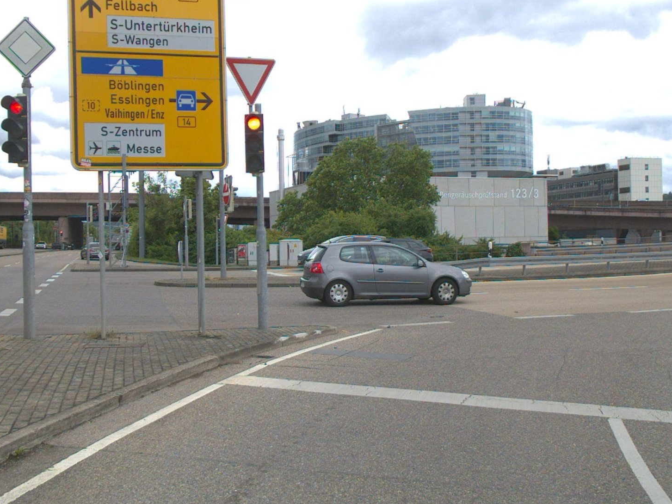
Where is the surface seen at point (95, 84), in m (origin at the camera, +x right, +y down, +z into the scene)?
(-3.46, -2.30, 10.60)

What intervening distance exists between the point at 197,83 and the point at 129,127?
47.1 inches

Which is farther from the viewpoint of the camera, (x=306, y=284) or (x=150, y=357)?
(x=306, y=284)

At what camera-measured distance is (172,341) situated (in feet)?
34.6

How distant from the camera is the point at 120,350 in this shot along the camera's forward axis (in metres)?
9.41

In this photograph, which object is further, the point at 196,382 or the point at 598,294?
the point at 598,294

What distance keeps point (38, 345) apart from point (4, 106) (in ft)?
10.3

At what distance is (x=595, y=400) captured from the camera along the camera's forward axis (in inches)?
288

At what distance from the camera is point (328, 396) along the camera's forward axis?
727 cm

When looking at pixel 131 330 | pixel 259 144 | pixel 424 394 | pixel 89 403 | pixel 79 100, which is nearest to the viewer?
pixel 89 403

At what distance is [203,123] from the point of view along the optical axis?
1105 cm

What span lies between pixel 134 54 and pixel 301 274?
24.6 ft

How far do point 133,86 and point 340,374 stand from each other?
5.26m

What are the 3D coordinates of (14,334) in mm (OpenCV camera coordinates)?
(-5354, 1305, 12279)

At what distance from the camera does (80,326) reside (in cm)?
1349

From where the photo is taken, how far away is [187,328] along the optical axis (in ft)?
43.9

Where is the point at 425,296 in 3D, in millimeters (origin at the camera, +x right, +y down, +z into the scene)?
(2087, 983, 17639)

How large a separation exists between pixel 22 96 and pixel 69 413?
232 inches

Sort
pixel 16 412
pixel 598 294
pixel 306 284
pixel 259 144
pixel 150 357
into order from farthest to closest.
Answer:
pixel 598 294 → pixel 306 284 → pixel 259 144 → pixel 150 357 → pixel 16 412

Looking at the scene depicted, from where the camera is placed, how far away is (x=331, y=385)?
25.6 feet

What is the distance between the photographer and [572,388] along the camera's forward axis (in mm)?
7831

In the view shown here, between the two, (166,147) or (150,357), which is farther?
(166,147)

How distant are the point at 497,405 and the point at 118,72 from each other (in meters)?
7.06
